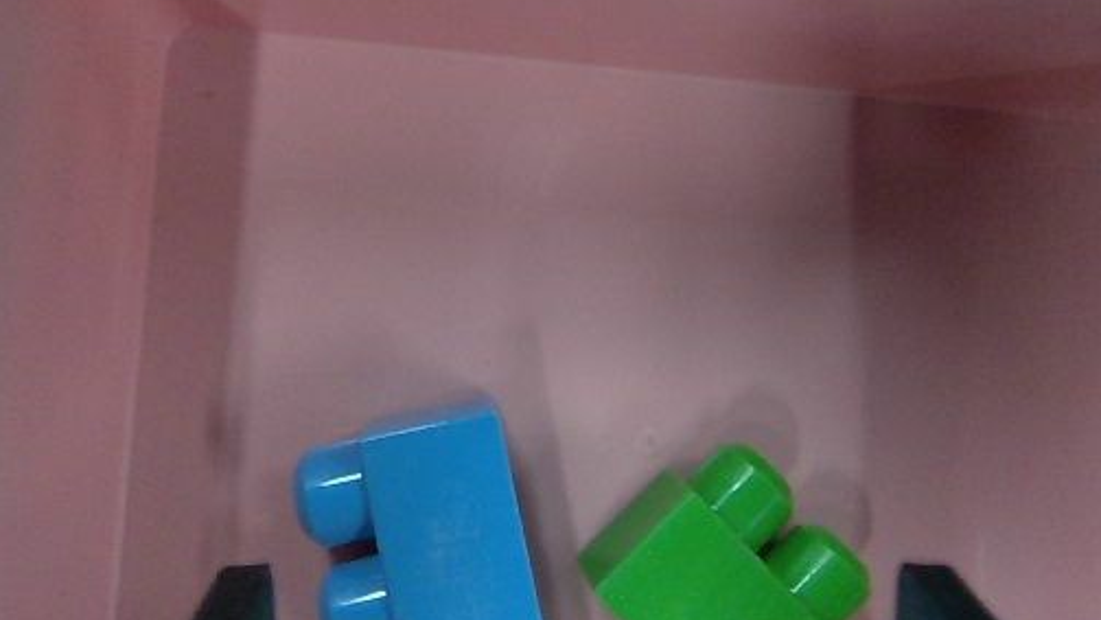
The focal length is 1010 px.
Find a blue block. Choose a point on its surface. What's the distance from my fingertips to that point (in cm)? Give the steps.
Where the fingertips would meet: pixel (592, 578), depth: about 16.0 cm
Blue block: pixel (443, 599), depth: about 26.2 cm
Ahead = object depth - fingertip depth = 26.2 - 16.0 = 10.2 cm
Right of the fingertips: about -3.1 cm
Down from the fingertips: about 4.2 cm
Straight-line distance = sqrt(ahead^2 + right^2 + down^2) = sqrt(10.2^2 + (-3.1)^2 + 4.2^2) = 11.5 cm
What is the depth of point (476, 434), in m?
0.265
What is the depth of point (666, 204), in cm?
30.5
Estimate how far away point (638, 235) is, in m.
0.303
